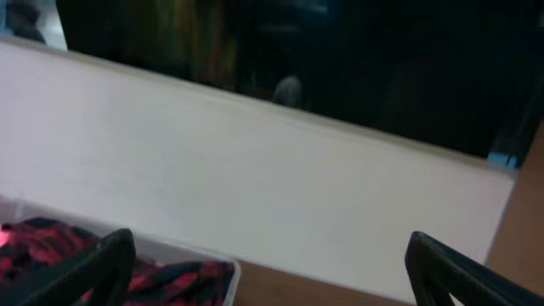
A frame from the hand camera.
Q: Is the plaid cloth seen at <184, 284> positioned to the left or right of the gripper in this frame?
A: left
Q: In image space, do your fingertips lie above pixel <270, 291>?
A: yes
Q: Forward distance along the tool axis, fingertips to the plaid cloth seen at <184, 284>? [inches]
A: roughly 6.7 in
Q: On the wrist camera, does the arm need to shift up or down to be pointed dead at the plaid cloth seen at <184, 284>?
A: down
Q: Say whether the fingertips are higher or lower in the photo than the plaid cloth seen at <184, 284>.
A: higher
